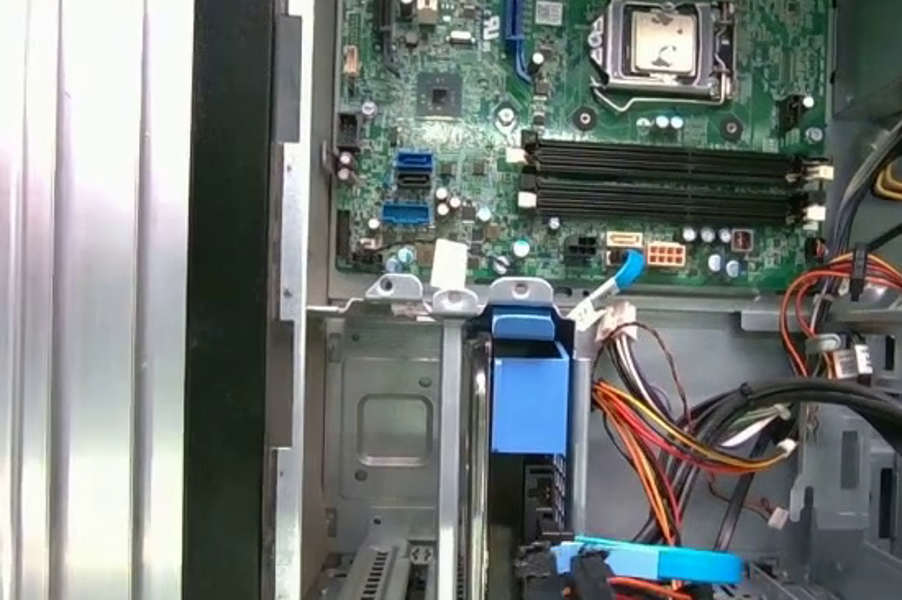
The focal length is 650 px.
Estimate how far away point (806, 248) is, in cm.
32.7
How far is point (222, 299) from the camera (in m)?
0.16
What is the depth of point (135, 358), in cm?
15.4
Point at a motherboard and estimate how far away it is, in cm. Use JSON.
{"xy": [561, 102], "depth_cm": 31.8}
